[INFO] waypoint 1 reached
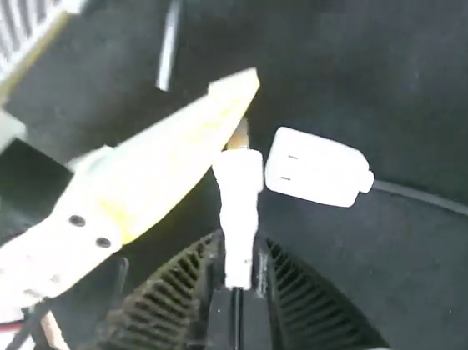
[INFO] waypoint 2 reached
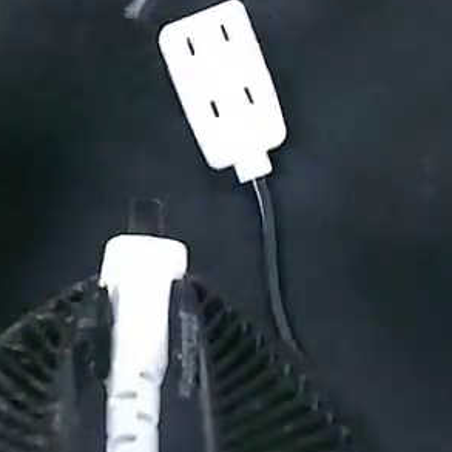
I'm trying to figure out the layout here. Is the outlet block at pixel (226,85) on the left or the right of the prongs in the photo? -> right
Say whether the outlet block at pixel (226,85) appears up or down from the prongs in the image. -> up
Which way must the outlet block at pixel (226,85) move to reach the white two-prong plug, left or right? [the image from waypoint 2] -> left
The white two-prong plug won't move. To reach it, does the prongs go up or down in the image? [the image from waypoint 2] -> down
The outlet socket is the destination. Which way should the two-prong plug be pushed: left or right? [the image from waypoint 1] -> right
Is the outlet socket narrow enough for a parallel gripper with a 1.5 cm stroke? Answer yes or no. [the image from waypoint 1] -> no
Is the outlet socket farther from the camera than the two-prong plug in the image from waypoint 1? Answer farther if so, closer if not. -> farther
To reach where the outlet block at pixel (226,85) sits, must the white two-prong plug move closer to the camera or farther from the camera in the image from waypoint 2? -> farther
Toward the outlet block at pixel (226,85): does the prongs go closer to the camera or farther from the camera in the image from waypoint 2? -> farther
